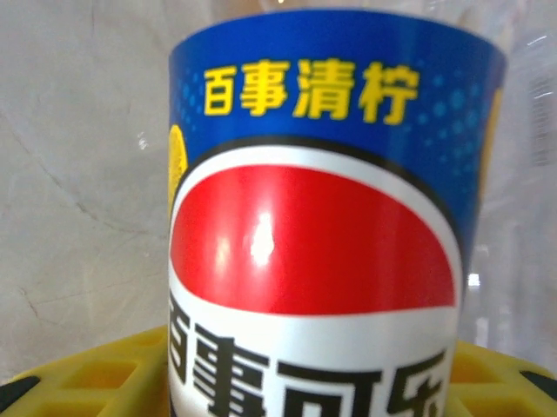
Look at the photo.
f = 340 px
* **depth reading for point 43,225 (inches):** 4.4
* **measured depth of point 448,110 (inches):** 1.9
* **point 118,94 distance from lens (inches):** 4.7
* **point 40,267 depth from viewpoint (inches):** 4.4
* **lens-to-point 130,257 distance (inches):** 4.9
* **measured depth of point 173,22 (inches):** 5.0
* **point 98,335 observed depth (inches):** 4.7
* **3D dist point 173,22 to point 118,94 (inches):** 1.4
